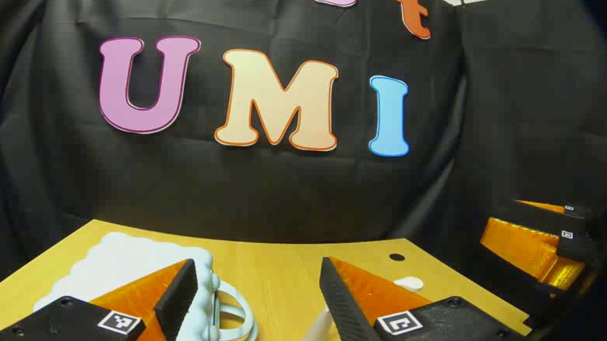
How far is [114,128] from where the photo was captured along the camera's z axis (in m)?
0.533

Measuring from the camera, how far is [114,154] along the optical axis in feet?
1.812

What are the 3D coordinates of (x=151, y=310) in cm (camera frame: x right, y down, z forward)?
(-5.9, 6.9, 7.5)

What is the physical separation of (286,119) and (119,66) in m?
0.507

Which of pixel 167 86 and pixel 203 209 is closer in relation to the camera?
pixel 167 86

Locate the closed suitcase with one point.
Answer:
(129,259)

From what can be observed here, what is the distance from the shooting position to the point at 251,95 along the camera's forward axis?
62.1cm

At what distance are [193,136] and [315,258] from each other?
20.25 inches

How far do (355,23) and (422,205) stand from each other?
0.776 metres

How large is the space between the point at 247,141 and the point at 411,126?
1.787ft

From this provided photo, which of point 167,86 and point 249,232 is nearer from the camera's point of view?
point 167,86

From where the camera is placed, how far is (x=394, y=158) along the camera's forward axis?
0.780m

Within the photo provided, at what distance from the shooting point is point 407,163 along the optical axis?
795 millimetres

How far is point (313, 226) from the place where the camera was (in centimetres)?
75.4

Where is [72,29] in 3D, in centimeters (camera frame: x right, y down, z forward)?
(-71.3, -51.2, 40.3)

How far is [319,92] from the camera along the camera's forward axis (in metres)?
0.677

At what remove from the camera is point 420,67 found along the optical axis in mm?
782
